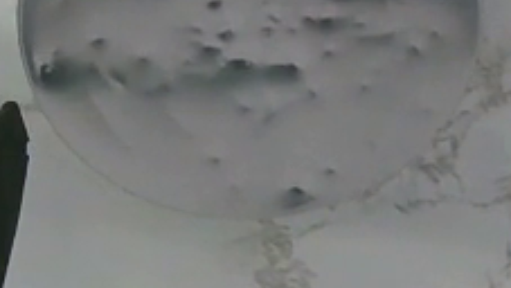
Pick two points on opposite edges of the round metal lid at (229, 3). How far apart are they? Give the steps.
Real span ≈ 8.2 cm
Edges: (21, 3), (478, 3)
Span in pixels = 478 - 21 = 457 px
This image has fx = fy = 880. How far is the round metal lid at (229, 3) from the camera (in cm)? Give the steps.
Distance = focal length × real span / span in pixels = 880 × 8.2 / 457 = 15.8 cm
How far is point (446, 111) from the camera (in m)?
0.170
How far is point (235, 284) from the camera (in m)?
0.205
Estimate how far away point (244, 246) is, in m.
0.199
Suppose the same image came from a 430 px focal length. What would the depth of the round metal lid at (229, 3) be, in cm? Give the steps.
Distance = focal length × real span / span in pixels = 430 × 8.2 / 457 = 7.7 cm
